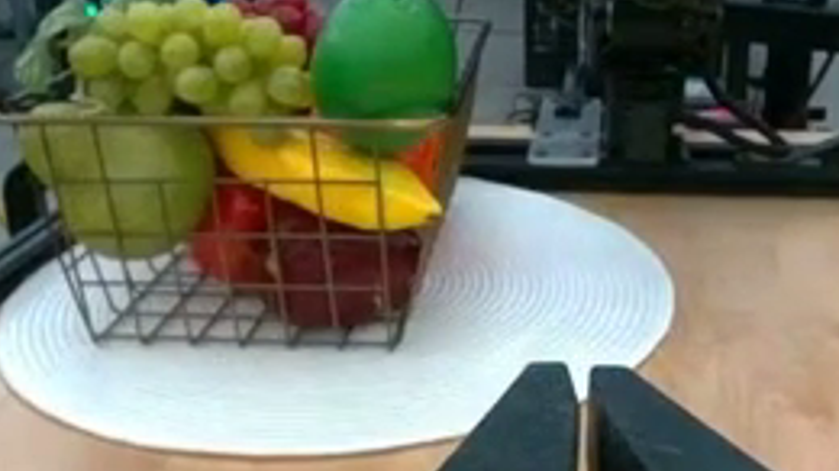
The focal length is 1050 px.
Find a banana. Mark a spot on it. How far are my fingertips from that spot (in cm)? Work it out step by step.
Where the fingertips would meet: at (576, 428), depth ≈ 11.0 cm
Banana: at (366, 191), depth ≈ 48.3 cm
Ahead = object depth - fingertip depth = 48.3 - 11.0 = 37.3 cm
Right of the fingertips ≈ -6.2 cm
Down from the fingertips ≈ -4.4 cm
Total distance = sqrt(ahead^2 + right^2 + down^2) = sqrt(37.3^2 + (-6.2)^2 + (-4.4)^2) = 38.1 cm
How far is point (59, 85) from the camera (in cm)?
49.6
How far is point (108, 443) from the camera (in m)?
0.447
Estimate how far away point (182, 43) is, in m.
0.477
